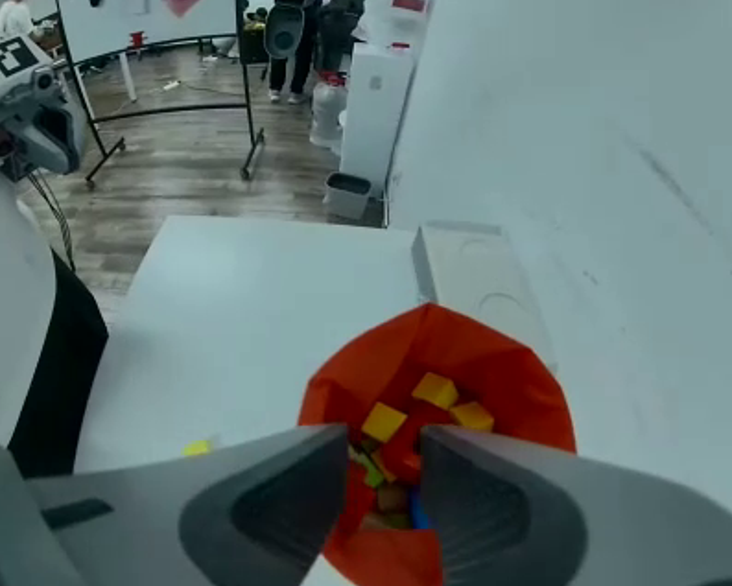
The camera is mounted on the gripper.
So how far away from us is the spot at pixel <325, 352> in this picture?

35.0 cm, roughly.

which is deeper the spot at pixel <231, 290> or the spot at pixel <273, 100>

My answer is the spot at pixel <273, 100>.

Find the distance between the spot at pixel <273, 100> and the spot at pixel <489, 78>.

I get 258.3 cm.

